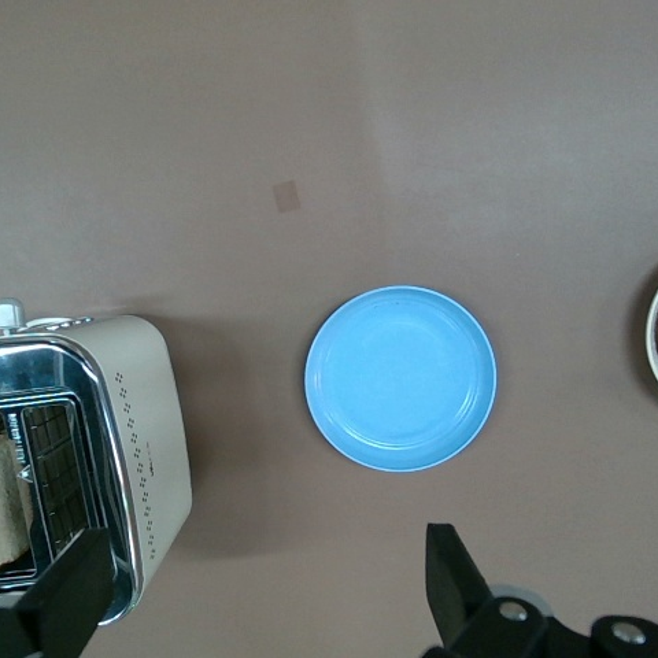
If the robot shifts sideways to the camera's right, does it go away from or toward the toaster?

Away from

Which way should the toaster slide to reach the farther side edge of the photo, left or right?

Right

